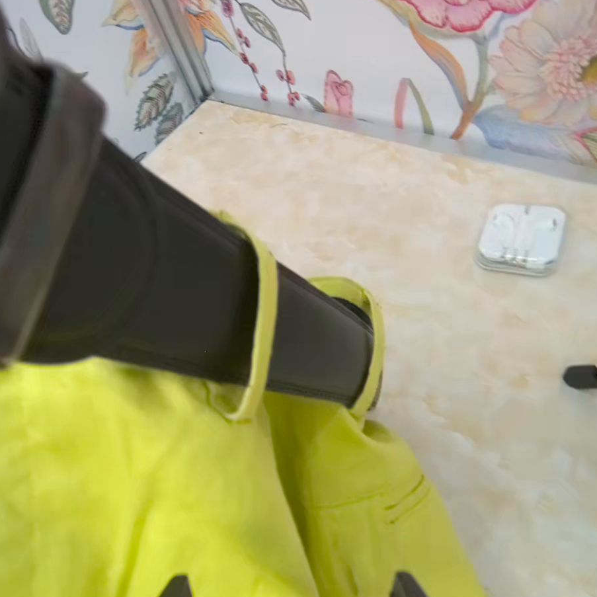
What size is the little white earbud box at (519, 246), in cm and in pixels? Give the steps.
Real size ~ 5.7 cm
Opposite edges: (516, 274), (525, 205)
Apparent size = sqrt((525 - 516)**2 + (274 - 205)**2) = 70 px
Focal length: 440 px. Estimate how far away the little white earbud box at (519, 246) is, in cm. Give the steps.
Depth = focal length * real size / apparent size = 440 * 5.7 / 70 = 35.8 cm
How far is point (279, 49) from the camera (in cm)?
55.4
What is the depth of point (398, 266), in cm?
39.4
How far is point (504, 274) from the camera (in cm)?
35.6
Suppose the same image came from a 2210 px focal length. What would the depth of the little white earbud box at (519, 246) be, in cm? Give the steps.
Depth = focal length * real size / apparent size = 2210 * 5.7 / 70 = 180.0 cm
